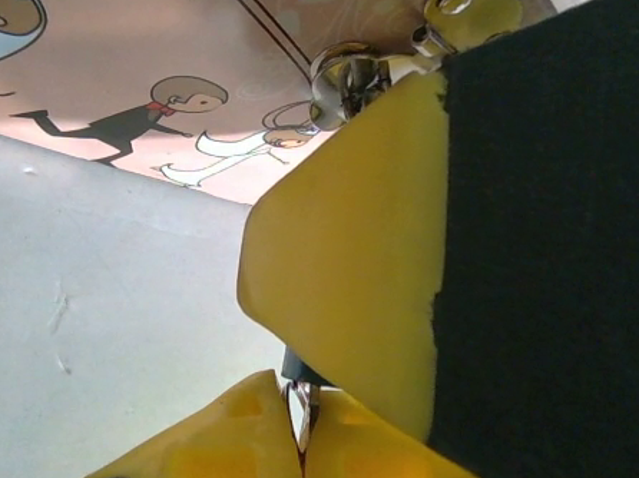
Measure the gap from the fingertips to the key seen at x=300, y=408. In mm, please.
14 mm
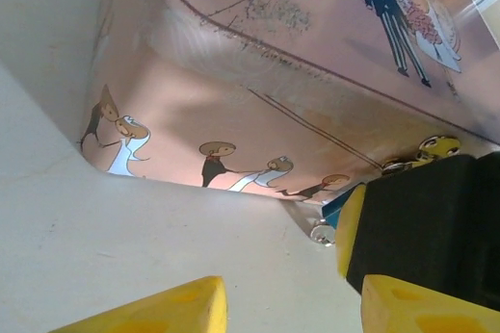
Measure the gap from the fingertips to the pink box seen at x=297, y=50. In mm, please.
68 mm
